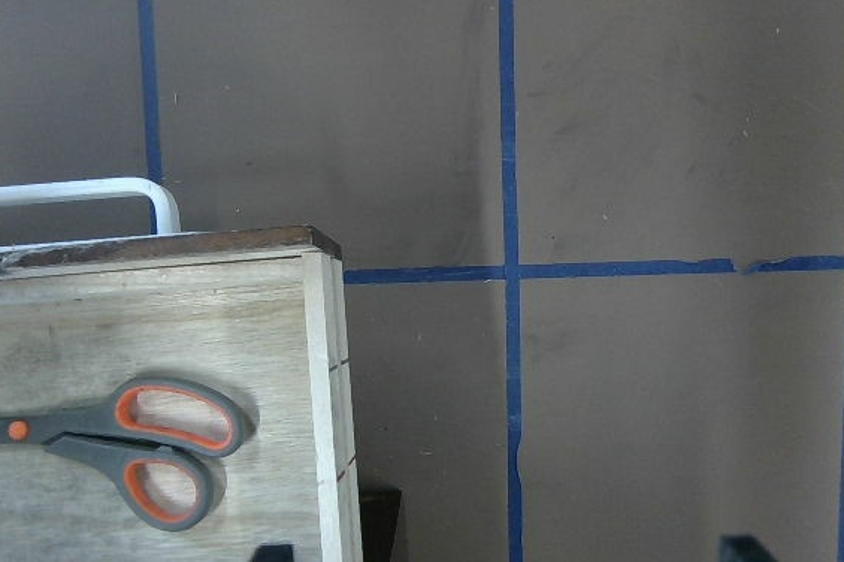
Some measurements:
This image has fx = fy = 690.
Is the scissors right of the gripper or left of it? left
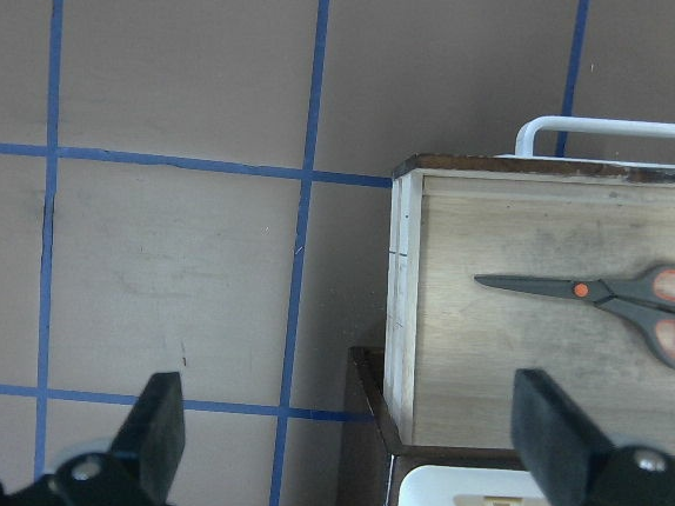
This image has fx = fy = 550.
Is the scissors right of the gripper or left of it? right
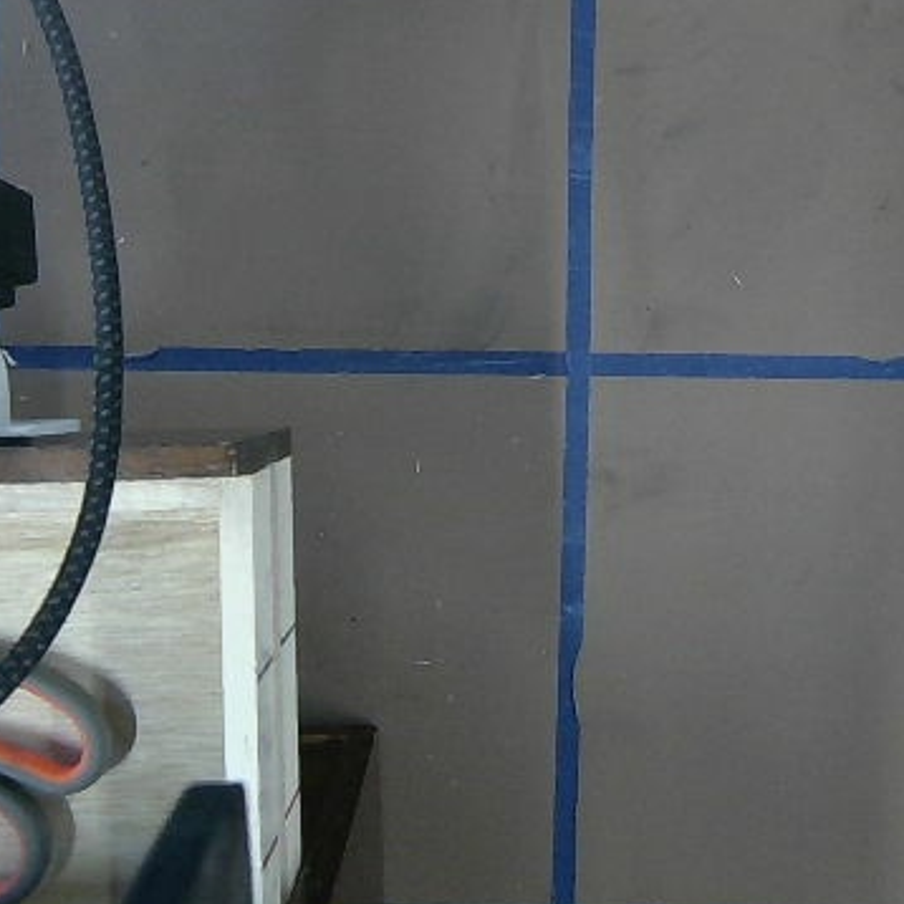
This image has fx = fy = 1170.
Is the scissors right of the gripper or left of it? left
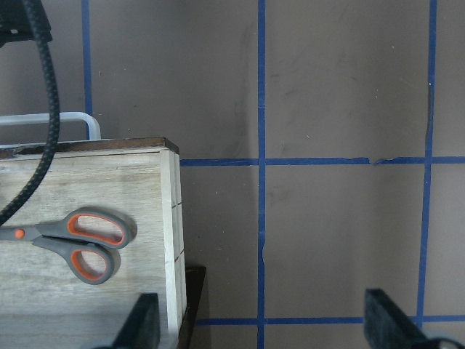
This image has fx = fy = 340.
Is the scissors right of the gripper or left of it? left
